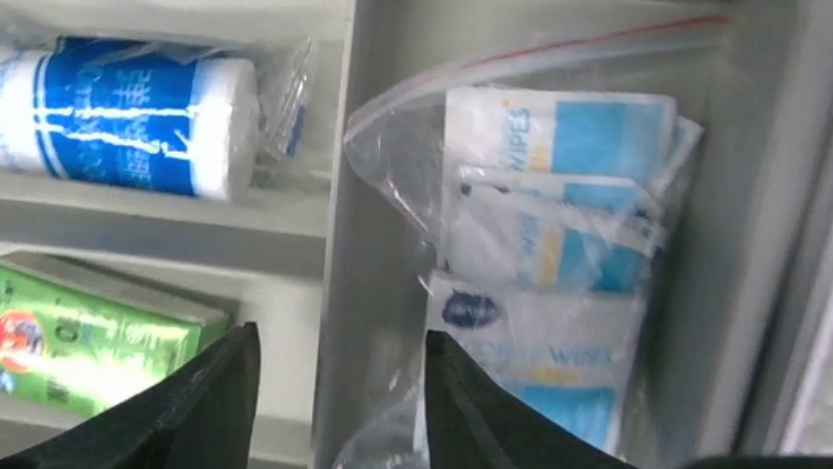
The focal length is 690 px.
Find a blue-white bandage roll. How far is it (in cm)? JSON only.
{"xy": [89, 109], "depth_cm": 13.9}
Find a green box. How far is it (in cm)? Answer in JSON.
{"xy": [84, 337], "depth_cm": 16.5}
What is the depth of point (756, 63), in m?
0.136
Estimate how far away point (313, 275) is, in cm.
16.0
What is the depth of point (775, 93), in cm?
12.8
